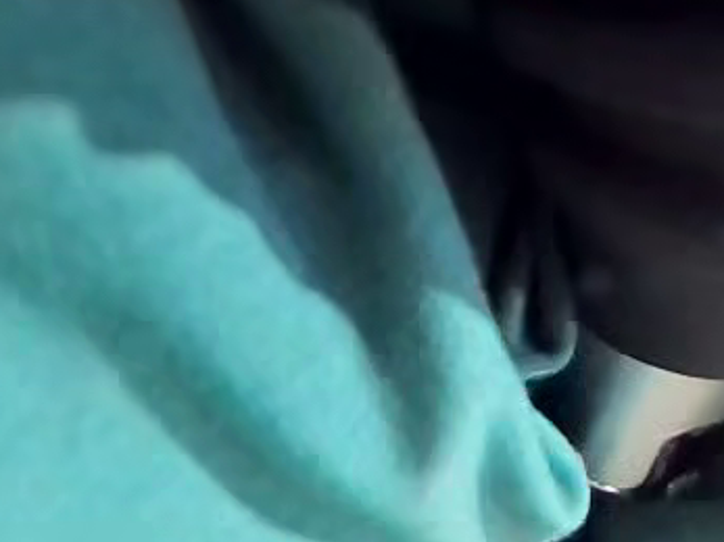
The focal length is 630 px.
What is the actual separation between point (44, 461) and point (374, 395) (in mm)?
32

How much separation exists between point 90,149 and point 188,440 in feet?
0.098

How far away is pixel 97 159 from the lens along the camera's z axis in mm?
61

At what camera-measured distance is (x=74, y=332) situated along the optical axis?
6.5cm

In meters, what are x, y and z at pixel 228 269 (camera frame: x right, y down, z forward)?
(-0.013, 0.000, 0.063)

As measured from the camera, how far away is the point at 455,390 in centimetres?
6.1

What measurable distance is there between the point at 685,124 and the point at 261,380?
0.047m

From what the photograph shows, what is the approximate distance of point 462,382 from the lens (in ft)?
0.200

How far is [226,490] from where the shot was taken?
0.068 metres

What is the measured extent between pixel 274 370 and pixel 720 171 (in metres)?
0.048

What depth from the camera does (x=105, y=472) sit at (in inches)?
2.62

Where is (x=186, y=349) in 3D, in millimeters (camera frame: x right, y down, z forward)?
(-17, 7, 64)

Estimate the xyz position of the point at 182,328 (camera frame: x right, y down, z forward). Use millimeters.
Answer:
(-17, 5, 63)

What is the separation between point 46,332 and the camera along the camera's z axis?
0.065 metres

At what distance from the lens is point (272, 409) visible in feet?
0.209

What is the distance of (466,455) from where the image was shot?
6.3cm

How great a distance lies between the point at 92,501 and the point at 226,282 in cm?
2.5
